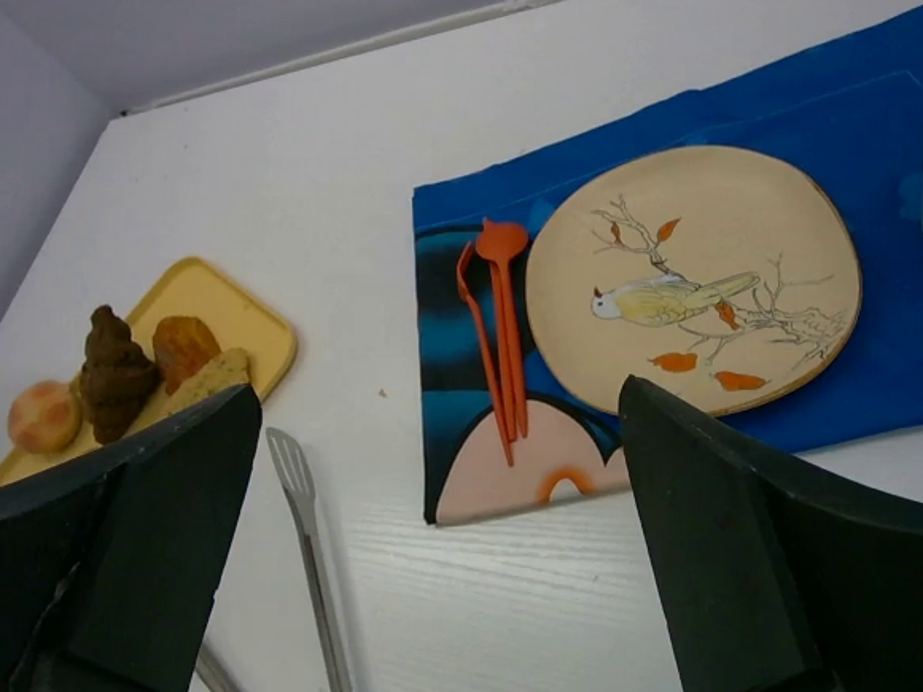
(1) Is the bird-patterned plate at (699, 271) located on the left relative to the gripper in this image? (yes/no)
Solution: no
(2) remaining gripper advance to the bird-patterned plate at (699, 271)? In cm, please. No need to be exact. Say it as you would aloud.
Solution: twenty centimetres
